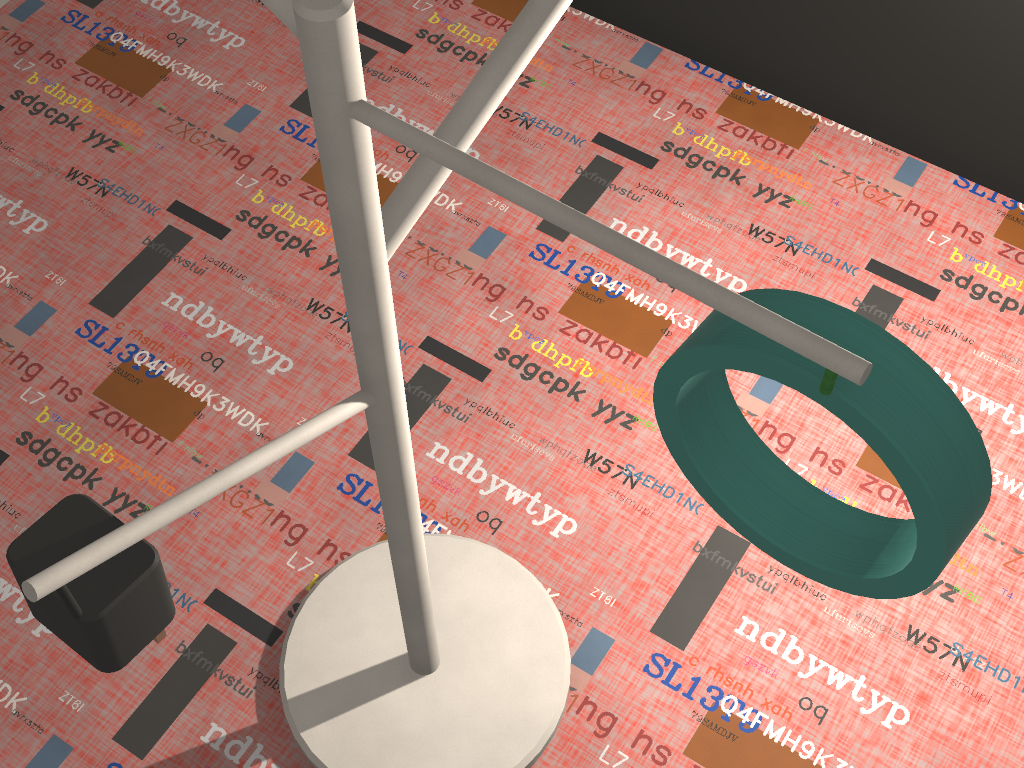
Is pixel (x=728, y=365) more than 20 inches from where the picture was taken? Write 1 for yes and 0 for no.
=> 0
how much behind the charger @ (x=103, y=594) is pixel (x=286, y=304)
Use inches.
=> 17.7
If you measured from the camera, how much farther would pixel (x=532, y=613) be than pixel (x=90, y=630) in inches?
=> 12.5
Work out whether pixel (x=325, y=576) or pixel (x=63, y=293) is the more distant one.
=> pixel (x=63, y=293)
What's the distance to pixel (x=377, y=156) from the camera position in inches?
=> 37.7
